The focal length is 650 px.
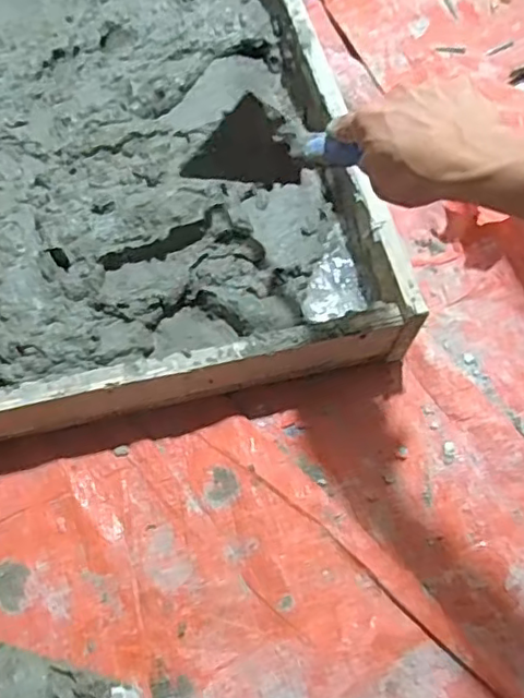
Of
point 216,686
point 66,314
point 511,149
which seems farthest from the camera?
point 66,314

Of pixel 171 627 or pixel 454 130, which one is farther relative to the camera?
pixel 171 627

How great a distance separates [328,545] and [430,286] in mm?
336

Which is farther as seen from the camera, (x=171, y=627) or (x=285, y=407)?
(x=285, y=407)

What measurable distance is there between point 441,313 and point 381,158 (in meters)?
0.355

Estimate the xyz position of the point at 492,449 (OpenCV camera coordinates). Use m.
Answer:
(0.244, 0.110, 0.709)

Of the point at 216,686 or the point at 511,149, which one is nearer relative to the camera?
the point at 511,149

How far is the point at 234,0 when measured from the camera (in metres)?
0.909

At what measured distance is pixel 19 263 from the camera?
25.84 inches

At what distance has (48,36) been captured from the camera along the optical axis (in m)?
0.858

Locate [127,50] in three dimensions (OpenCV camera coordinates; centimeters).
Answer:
(-16.9, -36.7, 82.5)

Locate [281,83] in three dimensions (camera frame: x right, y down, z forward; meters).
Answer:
(0.022, -0.337, 0.866)

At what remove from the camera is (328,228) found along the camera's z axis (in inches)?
30.16

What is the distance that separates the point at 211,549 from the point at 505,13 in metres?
0.869

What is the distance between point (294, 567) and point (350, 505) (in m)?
0.090

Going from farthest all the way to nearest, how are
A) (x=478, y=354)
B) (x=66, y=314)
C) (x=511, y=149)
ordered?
(x=478, y=354) > (x=66, y=314) > (x=511, y=149)

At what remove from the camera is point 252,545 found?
2.076ft

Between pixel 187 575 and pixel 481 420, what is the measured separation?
355mm

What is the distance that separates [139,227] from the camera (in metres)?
0.676

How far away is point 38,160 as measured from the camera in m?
0.709

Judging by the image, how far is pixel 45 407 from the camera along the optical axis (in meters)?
0.601

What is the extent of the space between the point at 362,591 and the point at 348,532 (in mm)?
58

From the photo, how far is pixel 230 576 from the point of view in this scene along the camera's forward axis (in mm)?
626
